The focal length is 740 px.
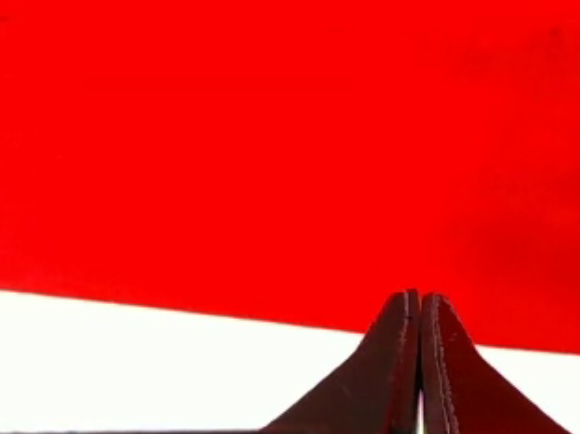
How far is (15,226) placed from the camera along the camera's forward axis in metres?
0.280

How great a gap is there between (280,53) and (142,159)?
61 millimetres

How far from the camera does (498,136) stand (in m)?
0.194

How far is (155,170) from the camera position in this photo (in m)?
0.248

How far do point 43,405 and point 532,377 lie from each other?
191 millimetres

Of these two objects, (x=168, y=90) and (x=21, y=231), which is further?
(x=21, y=231)

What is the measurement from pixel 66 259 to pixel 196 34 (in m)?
0.098

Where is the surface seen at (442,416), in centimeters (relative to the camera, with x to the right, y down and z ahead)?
(1.8, 2.3, 8.3)

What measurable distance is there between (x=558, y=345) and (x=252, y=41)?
0.126 meters

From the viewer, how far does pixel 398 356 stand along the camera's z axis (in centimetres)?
10.6

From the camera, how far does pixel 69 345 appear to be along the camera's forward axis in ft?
0.945

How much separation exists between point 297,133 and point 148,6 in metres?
0.060

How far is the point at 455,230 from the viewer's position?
0.207 meters

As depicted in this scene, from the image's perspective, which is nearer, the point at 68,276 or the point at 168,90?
the point at 168,90

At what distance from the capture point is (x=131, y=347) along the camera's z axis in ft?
0.902

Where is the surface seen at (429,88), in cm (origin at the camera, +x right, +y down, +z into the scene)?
(3.9, -3.6, 20.0)

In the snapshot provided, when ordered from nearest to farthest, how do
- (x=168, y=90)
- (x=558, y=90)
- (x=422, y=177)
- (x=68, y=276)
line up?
(x=558, y=90) → (x=422, y=177) → (x=168, y=90) → (x=68, y=276)

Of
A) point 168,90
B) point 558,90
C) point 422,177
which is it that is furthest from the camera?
point 168,90

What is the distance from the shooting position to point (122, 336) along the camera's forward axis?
0.904ft

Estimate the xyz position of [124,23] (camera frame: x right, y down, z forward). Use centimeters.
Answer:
(-5.0, -6.0, 23.8)

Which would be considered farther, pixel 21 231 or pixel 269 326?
pixel 21 231

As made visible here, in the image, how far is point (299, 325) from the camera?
0.787ft

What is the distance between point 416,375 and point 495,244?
11.3 centimetres
